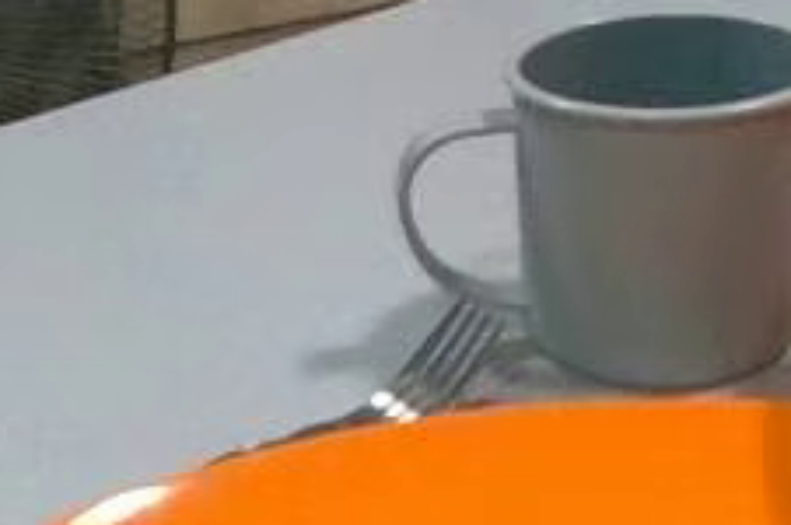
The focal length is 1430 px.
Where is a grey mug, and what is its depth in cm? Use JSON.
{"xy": [666, 190], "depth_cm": 32.9}
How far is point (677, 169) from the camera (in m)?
0.326
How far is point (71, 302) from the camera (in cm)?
45.3
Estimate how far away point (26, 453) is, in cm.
37.6
